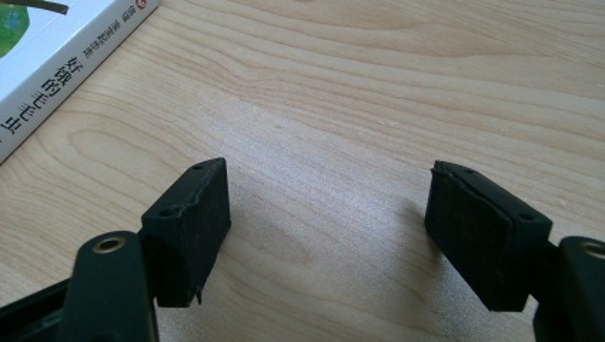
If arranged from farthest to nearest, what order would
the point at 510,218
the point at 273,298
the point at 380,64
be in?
the point at 380,64
the point at 273,298
the point at 510,218

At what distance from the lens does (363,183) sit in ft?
0.367

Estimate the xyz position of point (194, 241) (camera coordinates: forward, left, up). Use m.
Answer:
(0.068, 0.024, -0.016)

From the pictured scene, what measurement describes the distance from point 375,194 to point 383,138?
0.96 inches

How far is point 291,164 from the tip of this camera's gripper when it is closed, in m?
0.016

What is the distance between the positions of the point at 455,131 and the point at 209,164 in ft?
0.313

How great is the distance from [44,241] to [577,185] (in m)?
0.185

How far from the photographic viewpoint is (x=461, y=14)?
15.8 centimetres

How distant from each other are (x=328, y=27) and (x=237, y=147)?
8.0cm

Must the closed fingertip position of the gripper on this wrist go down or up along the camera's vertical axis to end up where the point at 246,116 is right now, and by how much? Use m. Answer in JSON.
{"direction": "up", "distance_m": 0.029}

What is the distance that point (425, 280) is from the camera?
96 mm

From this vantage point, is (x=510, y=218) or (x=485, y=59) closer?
(x=510, y=218)

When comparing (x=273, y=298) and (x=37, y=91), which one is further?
(x=37, y=91)

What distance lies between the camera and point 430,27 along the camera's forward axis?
15.3 centimetres

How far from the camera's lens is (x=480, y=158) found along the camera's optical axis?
117 mm

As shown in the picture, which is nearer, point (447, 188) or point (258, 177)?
point (447, 188)

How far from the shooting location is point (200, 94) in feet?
0.430

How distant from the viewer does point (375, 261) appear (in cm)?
9.9

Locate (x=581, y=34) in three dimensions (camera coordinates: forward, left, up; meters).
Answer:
(0.151, -0.137, 0.067)

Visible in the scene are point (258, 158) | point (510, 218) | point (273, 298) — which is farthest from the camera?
point (258, 158)

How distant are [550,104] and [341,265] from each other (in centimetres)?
11.4

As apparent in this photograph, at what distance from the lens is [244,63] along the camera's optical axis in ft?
0.459

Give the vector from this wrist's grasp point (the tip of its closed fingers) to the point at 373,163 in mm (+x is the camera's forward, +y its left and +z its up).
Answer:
(3, -18, 9)

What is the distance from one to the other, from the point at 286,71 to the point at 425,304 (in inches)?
4.14

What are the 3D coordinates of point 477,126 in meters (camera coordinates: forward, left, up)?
(0.124, -0.071, 0.018)

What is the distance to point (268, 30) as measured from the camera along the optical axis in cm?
15.1

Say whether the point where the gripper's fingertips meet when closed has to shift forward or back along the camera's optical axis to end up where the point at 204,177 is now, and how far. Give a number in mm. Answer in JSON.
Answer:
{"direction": "back", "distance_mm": 34}
